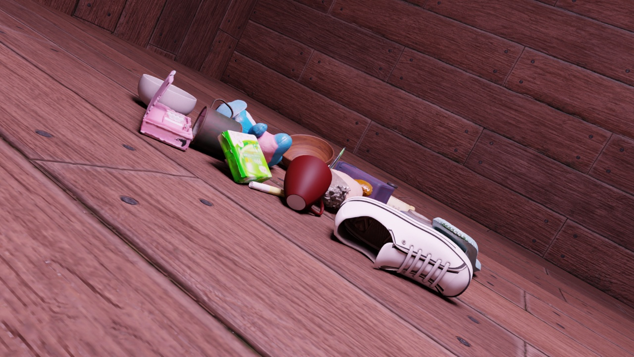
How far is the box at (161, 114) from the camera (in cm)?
89.7
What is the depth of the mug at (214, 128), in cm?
90.8
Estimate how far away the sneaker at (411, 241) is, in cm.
73.8
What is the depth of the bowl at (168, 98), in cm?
106.4
